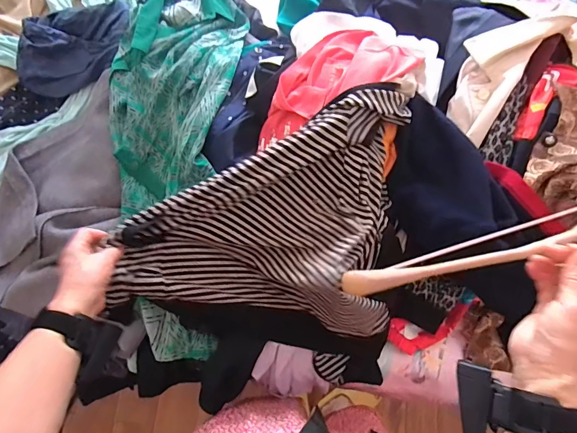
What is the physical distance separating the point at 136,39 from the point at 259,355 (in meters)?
0.607

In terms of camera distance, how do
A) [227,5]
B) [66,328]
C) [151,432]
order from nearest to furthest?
[66,328], [227,5], [151,432]

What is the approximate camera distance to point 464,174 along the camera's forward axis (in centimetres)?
60.2

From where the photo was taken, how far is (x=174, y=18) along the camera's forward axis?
76.0cm

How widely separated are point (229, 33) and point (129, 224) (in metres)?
0.470

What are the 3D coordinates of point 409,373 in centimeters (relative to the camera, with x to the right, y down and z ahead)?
(21.7, 28.1, 69.4)

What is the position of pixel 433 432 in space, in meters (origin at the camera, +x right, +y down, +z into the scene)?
(0.414, 0.619, 1.109)

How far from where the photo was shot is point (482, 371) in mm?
356

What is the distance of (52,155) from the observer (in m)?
0.768

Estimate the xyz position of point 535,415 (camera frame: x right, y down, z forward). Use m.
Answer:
(0.199, 0.160, 0.312)

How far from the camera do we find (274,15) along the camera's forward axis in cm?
86.4

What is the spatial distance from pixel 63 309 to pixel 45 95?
59.6cm

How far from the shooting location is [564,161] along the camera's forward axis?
586mm

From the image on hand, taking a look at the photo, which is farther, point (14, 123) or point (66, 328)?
point (14, 123)

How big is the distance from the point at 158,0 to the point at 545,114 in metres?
0.722

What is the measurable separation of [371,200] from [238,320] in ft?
0.979

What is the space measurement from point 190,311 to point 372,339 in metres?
0.324

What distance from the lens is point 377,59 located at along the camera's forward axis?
0.627 metres

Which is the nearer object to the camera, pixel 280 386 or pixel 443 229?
pixel 443 229

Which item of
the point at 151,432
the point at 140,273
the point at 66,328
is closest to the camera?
the point at 66,328

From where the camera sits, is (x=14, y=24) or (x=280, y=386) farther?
(x=14, y=24)

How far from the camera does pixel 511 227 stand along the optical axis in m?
0.554

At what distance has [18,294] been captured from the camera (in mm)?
692
